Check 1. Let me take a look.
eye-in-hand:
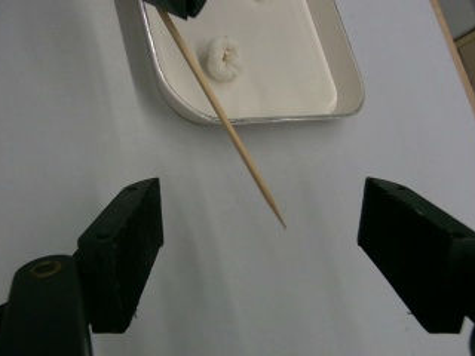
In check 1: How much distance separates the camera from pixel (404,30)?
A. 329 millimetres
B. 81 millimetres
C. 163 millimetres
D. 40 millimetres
A

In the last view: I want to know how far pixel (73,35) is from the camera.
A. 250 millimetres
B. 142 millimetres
B

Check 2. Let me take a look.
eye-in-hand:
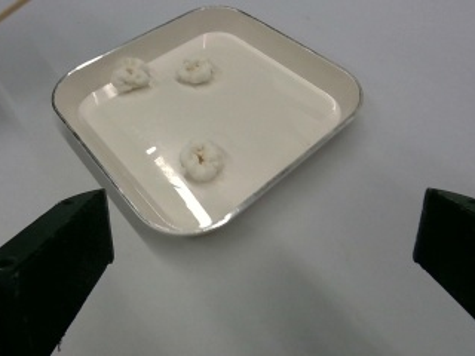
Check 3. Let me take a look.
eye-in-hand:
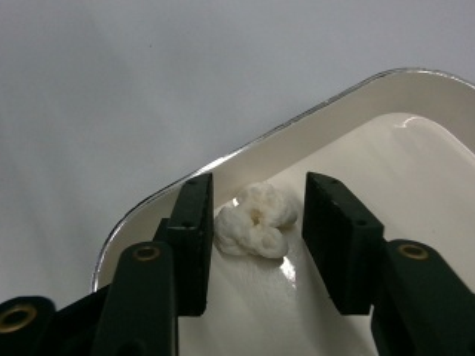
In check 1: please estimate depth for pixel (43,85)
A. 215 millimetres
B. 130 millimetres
B

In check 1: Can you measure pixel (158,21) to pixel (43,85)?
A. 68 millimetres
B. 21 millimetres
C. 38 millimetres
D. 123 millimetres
A

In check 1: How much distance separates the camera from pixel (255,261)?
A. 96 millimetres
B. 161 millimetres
B

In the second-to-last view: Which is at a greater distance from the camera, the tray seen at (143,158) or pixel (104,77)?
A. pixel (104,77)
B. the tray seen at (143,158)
A

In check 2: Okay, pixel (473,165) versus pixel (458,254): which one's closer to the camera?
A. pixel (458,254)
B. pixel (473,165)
A

